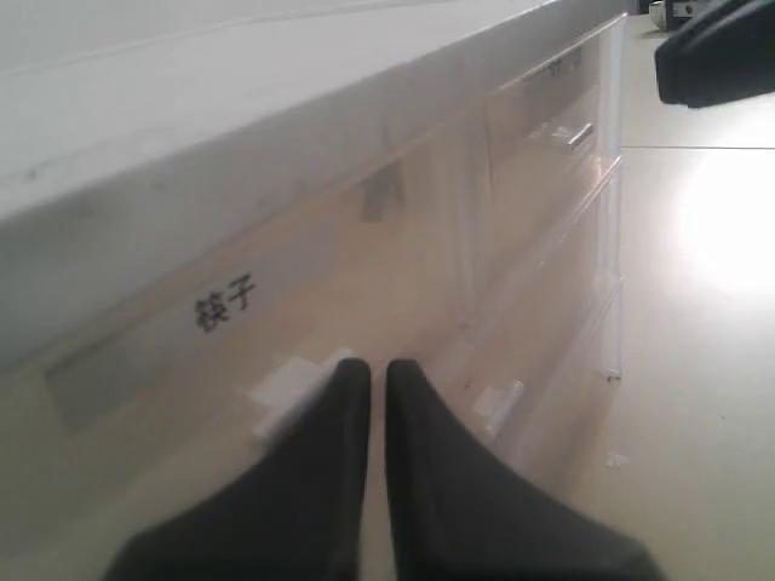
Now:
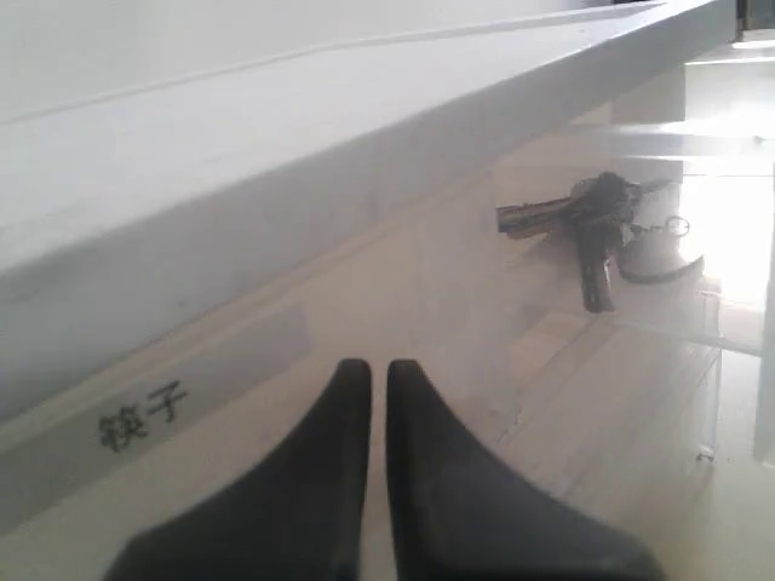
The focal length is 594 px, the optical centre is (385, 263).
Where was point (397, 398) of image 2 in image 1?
on the gripper
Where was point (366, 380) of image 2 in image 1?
on the gripper
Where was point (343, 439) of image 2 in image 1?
on the gripper
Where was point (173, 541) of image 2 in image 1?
on the gripper
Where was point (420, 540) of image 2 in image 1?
on the gripper
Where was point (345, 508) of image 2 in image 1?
on the gripper
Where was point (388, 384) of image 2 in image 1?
on the gripper
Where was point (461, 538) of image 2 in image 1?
on the gripper
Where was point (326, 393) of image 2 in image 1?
on the gripper
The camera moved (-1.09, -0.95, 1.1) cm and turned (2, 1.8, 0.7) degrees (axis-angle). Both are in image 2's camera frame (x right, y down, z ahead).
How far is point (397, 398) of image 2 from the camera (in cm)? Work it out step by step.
Match in image 1: it moves with the camera, so can't triangulate
Estimated depth ≈ 9.8 cm
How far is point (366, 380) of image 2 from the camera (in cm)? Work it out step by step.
Match in image 1: it moves with the camera, so can't triangulate
Estimated depth ≈ 10.5 cm
